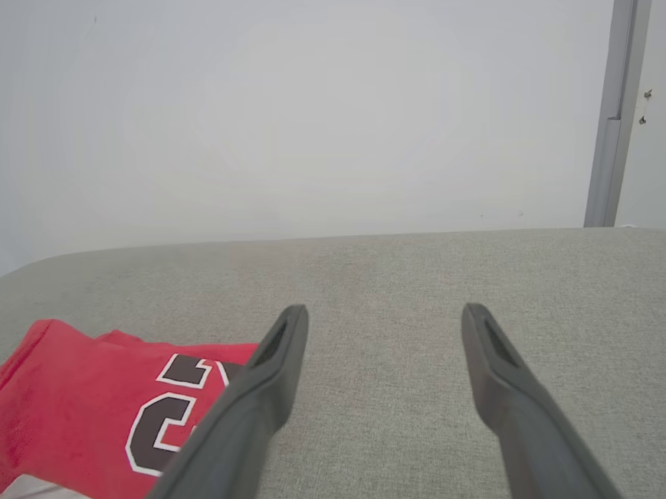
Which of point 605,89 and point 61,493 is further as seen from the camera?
point 605,89

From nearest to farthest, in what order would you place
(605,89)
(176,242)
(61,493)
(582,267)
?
(61,493) < (582,267) < (605,89) < (176,242)

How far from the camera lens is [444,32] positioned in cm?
51.7

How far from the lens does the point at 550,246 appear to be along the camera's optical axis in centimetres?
39.9

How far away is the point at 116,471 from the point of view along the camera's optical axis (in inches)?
8.66

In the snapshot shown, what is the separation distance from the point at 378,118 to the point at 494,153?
0.19 metres

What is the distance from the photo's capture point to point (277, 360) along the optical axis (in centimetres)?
8.7

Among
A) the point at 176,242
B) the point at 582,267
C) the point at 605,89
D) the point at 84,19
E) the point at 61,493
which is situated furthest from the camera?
the point at 176,242

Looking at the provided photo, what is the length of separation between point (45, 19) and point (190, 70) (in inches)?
10.08

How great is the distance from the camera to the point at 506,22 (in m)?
0.49

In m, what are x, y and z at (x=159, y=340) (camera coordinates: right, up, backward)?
(-0.159, -0.085, -0.370)

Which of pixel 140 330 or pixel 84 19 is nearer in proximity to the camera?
pixel 140 330

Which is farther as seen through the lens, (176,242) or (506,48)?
(176,242)

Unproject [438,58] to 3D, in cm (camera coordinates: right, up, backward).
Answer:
(15.3, 27.7, -53.6)

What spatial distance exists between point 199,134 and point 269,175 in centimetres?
14.1

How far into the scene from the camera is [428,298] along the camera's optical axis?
34.5 cm

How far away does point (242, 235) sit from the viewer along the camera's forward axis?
0.78 metres

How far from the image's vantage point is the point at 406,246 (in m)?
0.44

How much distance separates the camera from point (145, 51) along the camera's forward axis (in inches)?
25.60

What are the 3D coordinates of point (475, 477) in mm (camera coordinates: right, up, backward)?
(81, -131, -207)

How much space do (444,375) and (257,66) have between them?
0.55 meters

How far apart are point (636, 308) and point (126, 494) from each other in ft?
1.25

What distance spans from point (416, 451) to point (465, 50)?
52.1cm
